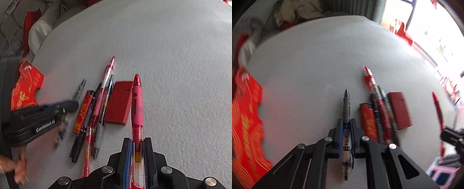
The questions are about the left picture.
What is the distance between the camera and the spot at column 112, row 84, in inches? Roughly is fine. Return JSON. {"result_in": 9}
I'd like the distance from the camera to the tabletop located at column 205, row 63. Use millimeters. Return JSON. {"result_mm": 177}
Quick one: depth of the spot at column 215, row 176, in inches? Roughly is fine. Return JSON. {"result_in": 4}
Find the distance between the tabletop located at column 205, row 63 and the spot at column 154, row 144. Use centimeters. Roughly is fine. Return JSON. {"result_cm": 14}
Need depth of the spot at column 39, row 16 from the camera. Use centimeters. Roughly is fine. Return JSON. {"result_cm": 104}
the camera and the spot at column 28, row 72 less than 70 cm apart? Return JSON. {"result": true}
